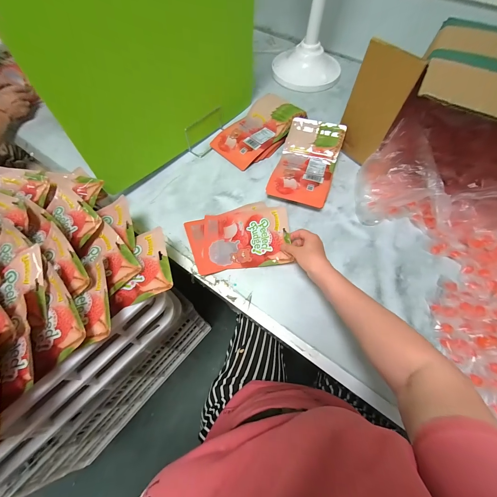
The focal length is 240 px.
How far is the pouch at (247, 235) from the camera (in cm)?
59.4
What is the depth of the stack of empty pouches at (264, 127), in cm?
75.4
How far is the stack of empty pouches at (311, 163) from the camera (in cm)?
67.9
